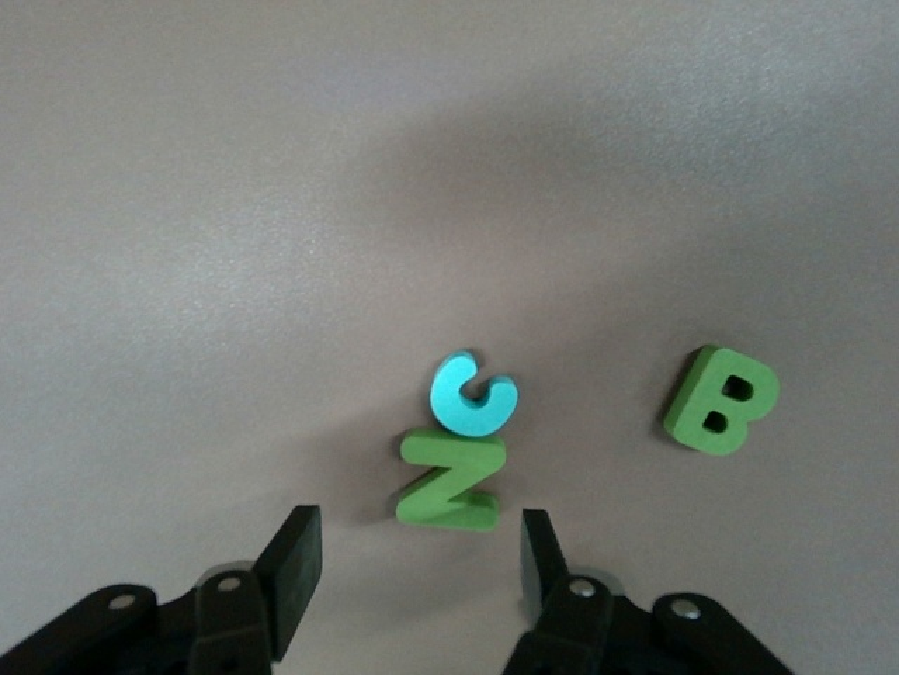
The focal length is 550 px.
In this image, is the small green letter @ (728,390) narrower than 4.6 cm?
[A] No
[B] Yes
B
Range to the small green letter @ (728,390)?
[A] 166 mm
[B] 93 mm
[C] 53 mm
A
